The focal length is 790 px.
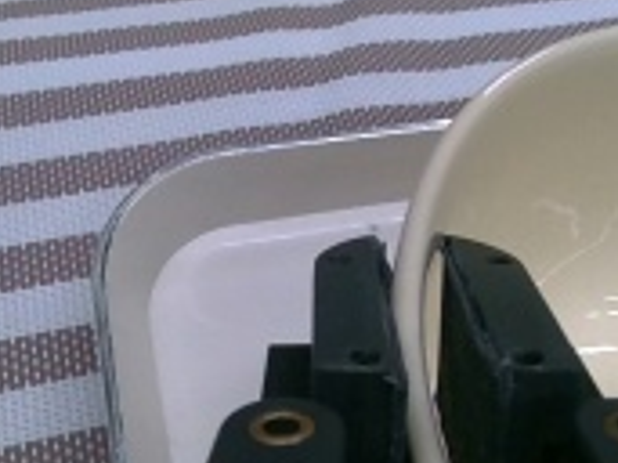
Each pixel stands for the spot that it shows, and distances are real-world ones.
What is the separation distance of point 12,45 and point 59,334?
0.089 meters

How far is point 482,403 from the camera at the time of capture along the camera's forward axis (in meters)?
0.076

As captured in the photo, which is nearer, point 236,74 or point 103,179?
point 103,179

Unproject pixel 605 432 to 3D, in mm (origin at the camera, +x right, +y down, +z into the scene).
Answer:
(25, 17, 66)

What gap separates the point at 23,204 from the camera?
17.5 cm

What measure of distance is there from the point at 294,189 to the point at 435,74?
63mm

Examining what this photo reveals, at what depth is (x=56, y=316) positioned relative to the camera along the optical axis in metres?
0.160

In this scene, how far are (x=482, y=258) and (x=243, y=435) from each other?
40 millimetres

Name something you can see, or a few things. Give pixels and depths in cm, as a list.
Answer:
- small white saucer (240,215): 17.3 cm

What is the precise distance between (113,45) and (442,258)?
0.464 ft

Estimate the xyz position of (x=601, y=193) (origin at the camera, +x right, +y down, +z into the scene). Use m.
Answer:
(0.050, -0.006, 0.133)

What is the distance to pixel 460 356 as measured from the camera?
8.3 centimetres

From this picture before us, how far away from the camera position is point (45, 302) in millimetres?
161

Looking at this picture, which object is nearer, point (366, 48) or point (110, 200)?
point (110, 200)

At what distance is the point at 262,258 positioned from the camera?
0.171 m

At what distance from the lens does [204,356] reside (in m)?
0.156

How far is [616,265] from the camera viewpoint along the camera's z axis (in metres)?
0.142

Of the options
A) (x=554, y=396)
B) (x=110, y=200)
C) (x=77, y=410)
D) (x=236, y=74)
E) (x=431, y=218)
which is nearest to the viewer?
(x=554, y=396)
